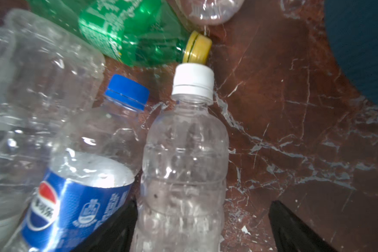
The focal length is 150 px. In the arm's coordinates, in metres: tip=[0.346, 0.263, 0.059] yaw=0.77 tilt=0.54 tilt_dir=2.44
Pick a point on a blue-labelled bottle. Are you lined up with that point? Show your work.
Blue-labelled bottle: at (73, 195)
Going straight down, the gripper lands at: (202, 182)
Offset right in the image ≈ -0.078 m
Offset up in the image ≈ 0.009 m (measured parallel to the ground, though from here the point appears below the landing spot)
Image right, in the arm's axes = (cos(yaw), sin(yaw)) = (cos(0.77), sin(0.77)) = (0.718, 0.696)
Image up, in the arm's axes = (-sin(yaw), cos(yaw)) = (-0.696, 0.718)
Move = offset right · image right + offset up · image up = -0.078 · (0.718, 0.696) + 0.009 · (-0.696, 0.718) = (-0.062, -0.048) m
Target = tip + move = (0.346, 0.263) + (-0.062, -0.048) = (0.284, 0.215) m
Length of the move = √((-0.062)² + (-0.048)²) = 0.078 m
Lined up (within 0.02 m)? 0.078 ≥ 0.02, so no
